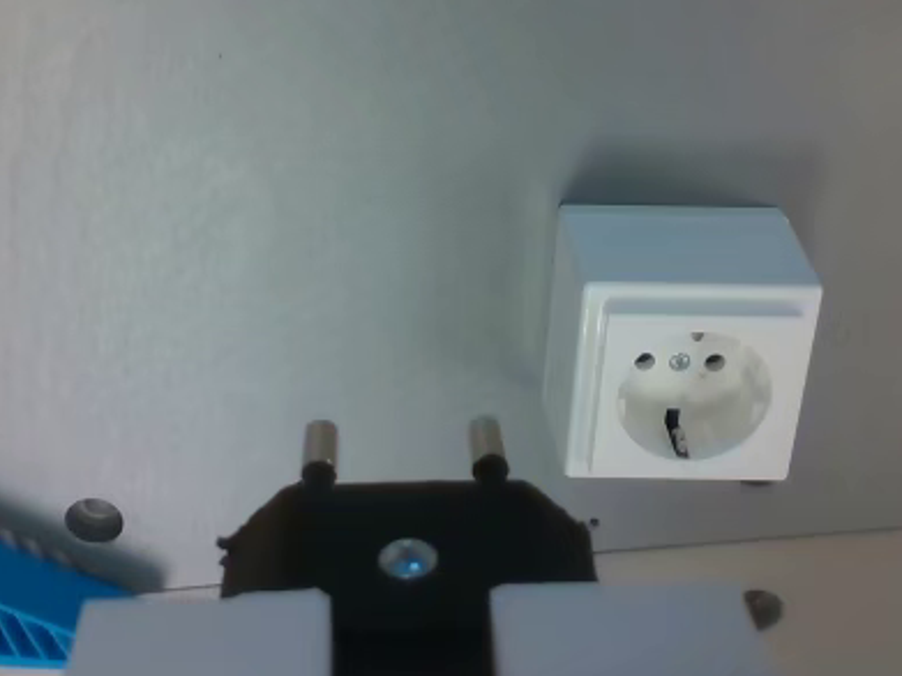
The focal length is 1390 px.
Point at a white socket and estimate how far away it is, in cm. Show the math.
Position in the image: (681, 305)
Edge pixels: (680, 478), (685, 208)
Apparent size = √((685 − 680)² + (478 − 208)²) = 270 px
Actual size ≈ 7.4 cm
Distance = focal length × actual size ÷ apparent size = 1390 × 7.4 ÷ 270 = 38.1 cm
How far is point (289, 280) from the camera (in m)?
0.405
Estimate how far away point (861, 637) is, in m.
0.474
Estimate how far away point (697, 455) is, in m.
0.374
